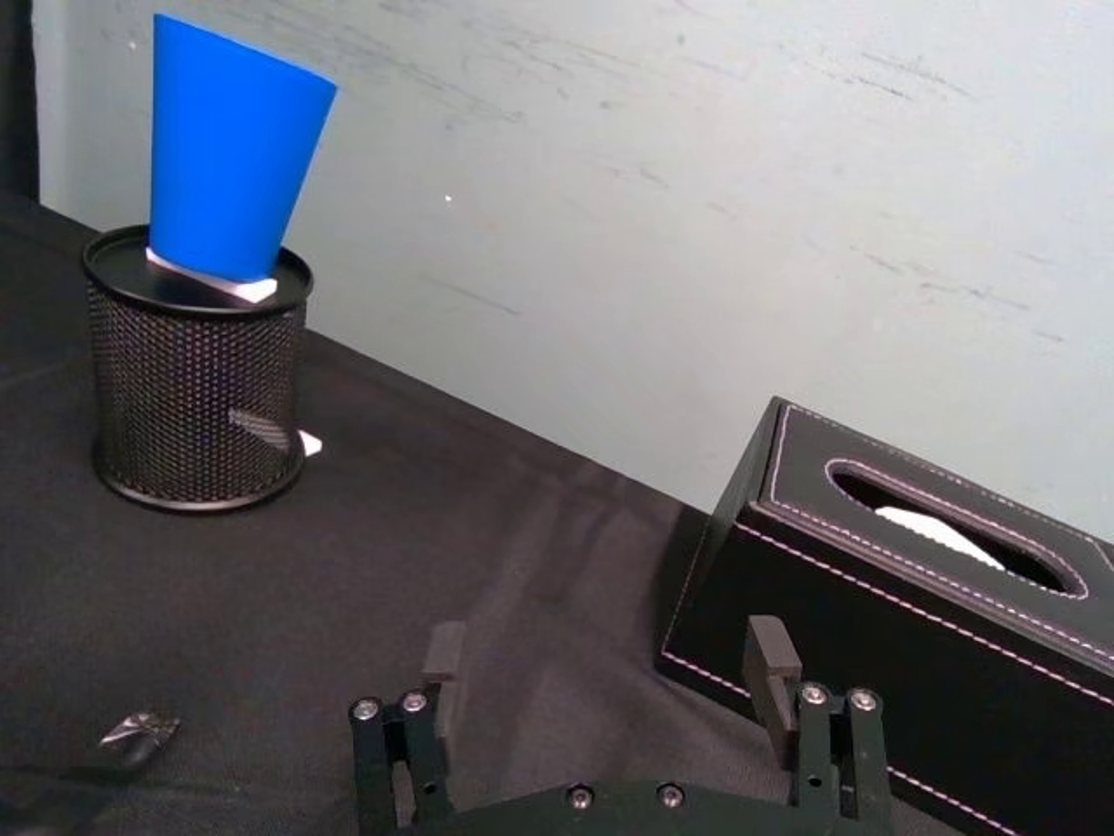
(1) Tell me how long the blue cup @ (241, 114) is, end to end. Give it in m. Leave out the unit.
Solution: 0.082
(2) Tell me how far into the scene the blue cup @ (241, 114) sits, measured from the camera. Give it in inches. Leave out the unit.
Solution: 9.2
